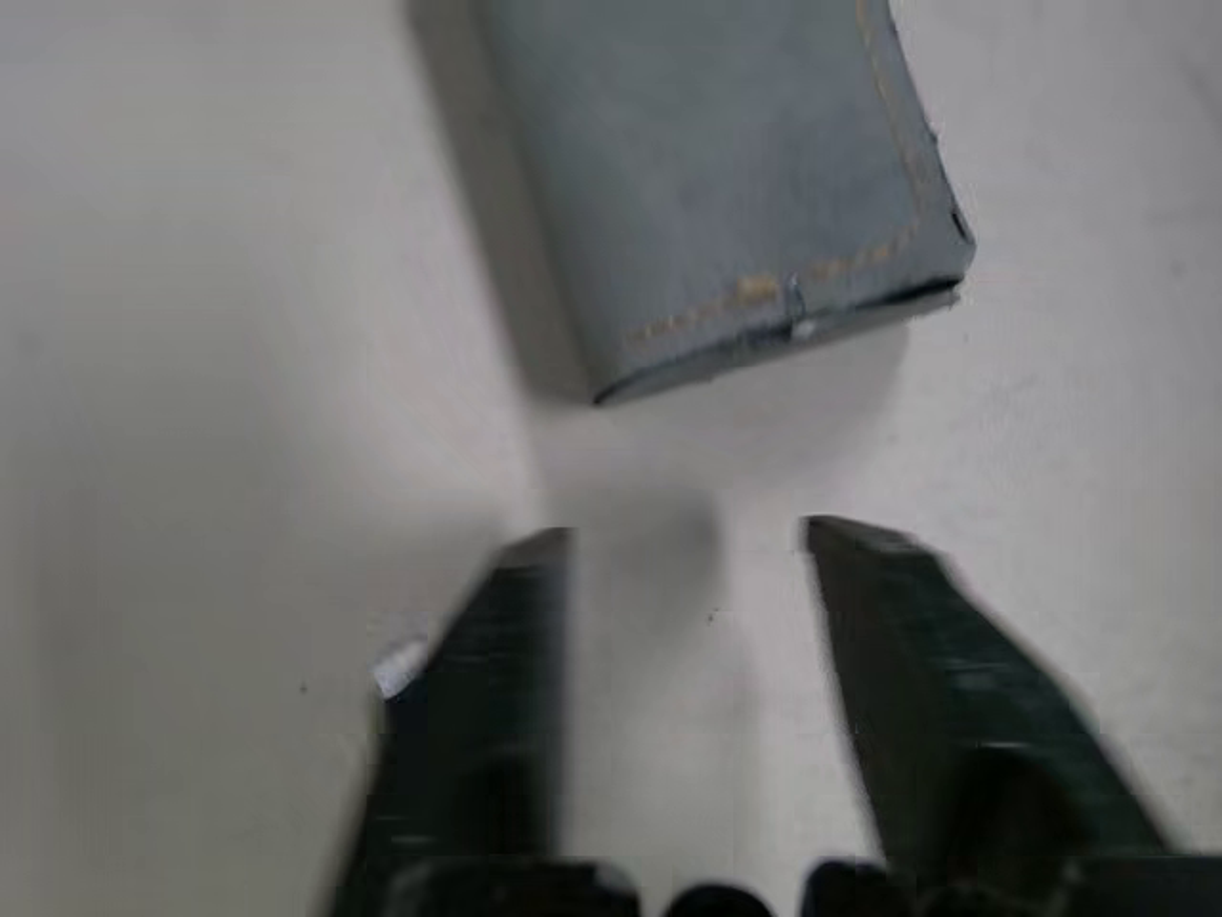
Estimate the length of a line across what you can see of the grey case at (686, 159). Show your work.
Physical span ≈ 6.0 cm
Edge pixels: (539, 204), (914, 91)
Apparent span = √((914 − 539)² + (204 − 91)²) = 392 px
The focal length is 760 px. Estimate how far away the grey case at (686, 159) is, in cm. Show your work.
Depth = focal length × physical span / apparent span = 760 × 6.0 / 392 = 11.6 cm
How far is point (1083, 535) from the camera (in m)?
0.14
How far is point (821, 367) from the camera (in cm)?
13.6
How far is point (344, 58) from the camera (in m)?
0.14
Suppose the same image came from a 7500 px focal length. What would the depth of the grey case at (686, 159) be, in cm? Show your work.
Depth = focal length × physical span / apparent span = 7500 × 6.0 / 392 = 114.8 cm
